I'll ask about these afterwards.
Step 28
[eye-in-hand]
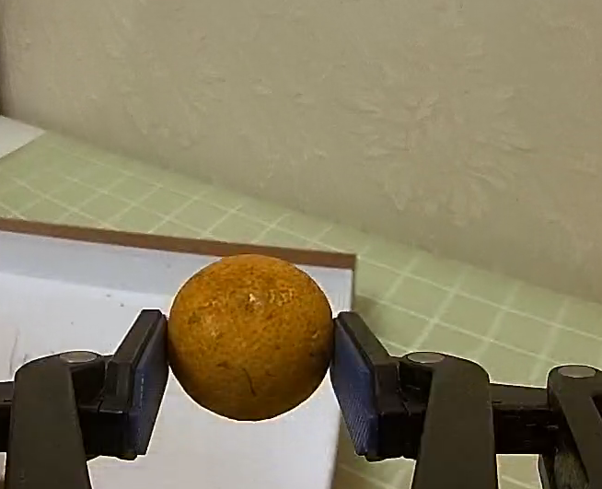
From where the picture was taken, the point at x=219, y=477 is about 0.328 m away.
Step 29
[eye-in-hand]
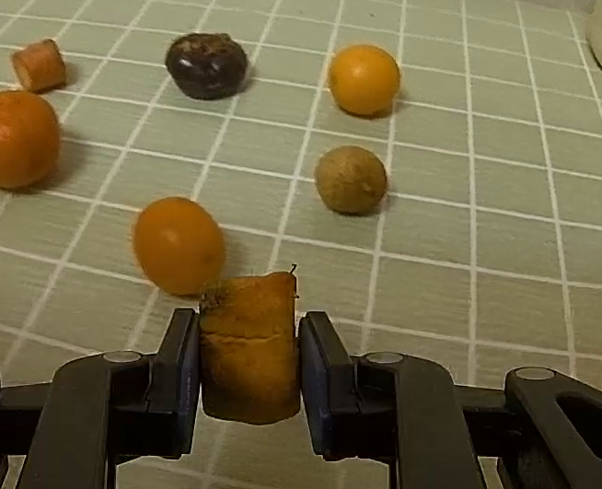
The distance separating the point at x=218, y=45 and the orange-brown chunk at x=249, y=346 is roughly 0.221 m.
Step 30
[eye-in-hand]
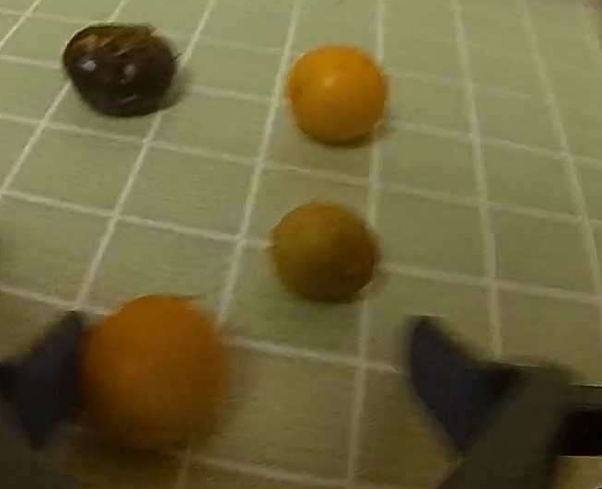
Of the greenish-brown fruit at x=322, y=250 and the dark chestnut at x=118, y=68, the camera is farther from the dark chestnut.
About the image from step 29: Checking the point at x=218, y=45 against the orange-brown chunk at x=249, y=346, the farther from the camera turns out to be the point at x=218, y=45.
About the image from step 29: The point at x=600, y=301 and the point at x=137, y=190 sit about 0.194 m from each other.
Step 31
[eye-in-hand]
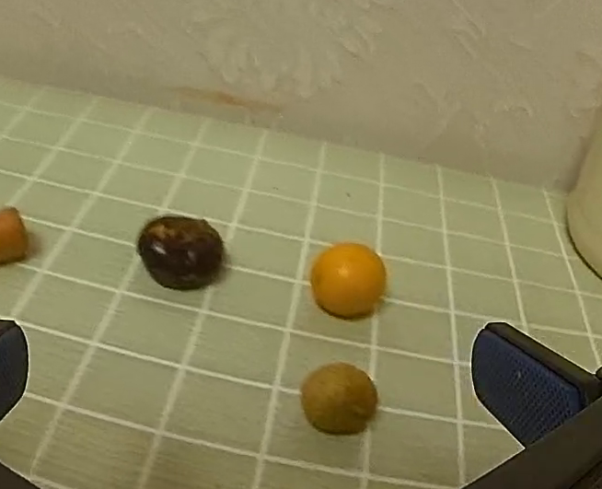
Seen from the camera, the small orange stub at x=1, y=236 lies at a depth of 0.288 m.
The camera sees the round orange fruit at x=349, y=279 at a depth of 0.299 m.
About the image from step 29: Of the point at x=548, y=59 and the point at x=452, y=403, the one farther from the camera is the point at x=548, y=59.
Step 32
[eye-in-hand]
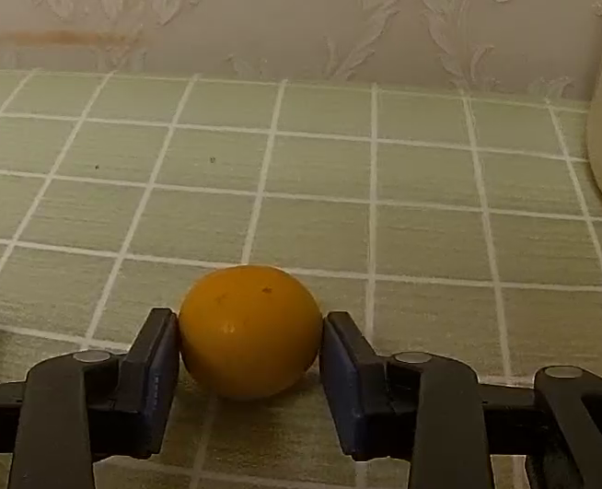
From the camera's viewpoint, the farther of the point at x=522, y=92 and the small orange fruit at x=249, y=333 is the point at x=522, y=92.
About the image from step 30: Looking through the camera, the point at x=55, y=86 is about 0.237 m away.
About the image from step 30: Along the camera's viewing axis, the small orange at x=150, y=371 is 0.126 m out.
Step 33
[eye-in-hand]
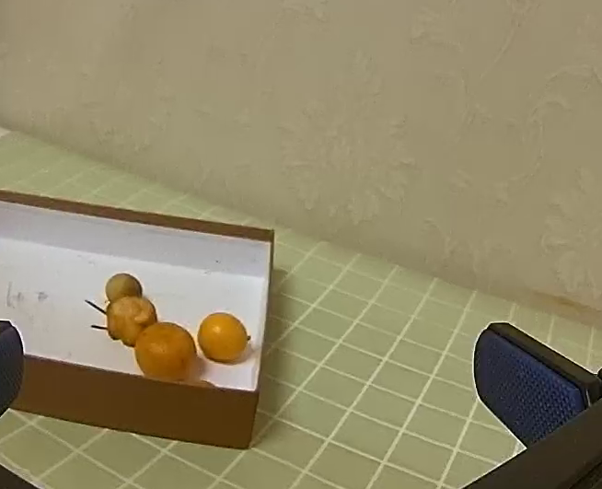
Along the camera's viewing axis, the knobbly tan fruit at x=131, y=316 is 0.467 m out.
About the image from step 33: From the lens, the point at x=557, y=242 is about 0.593 m away.
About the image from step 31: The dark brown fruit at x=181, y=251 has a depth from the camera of 0.300 m.
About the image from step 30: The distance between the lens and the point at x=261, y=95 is 0.249 m.
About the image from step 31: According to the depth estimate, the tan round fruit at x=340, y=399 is 0.247 m from the camera.
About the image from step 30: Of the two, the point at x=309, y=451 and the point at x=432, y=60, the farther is the point at x=432, y=60.
